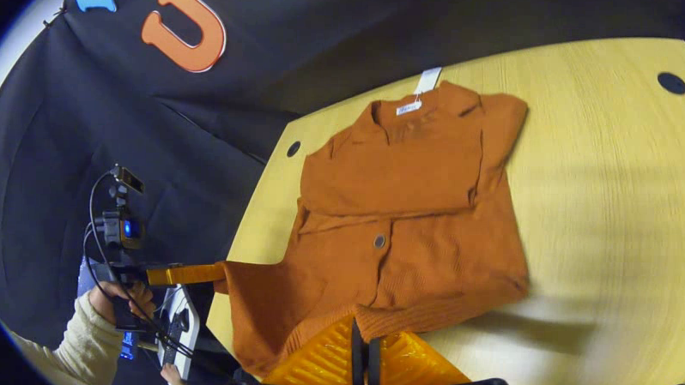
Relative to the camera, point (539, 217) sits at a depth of 9.7 in.
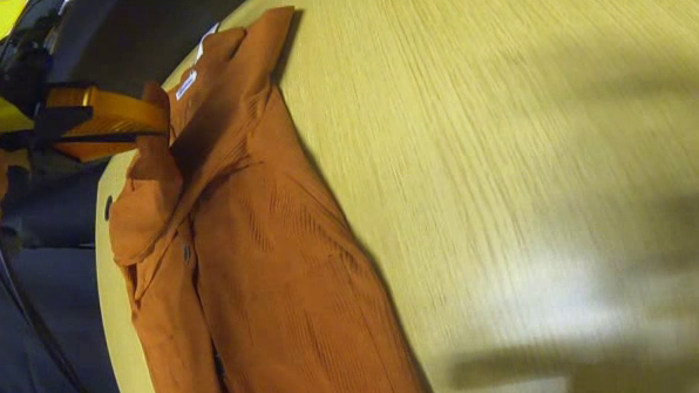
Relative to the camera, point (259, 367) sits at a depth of 11.2 in.
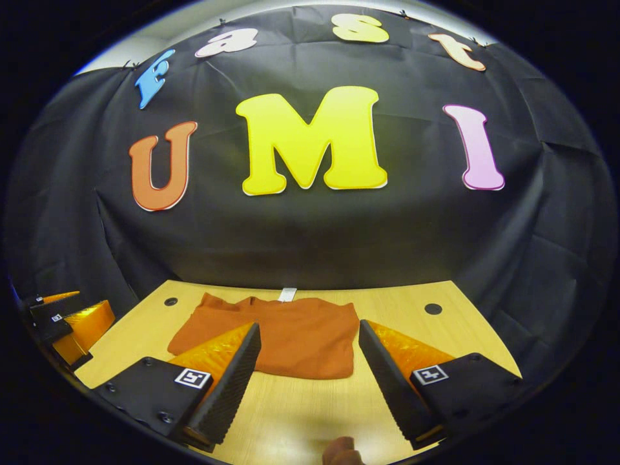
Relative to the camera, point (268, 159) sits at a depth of 19.3 in.
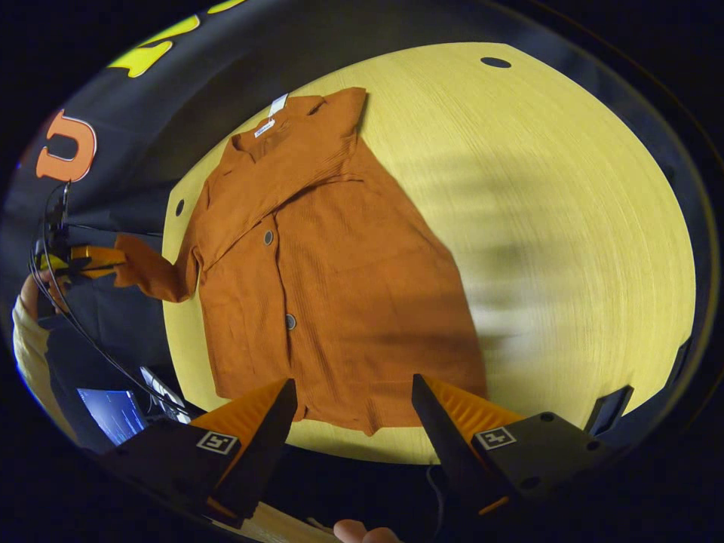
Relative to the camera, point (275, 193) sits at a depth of 12.4 in.
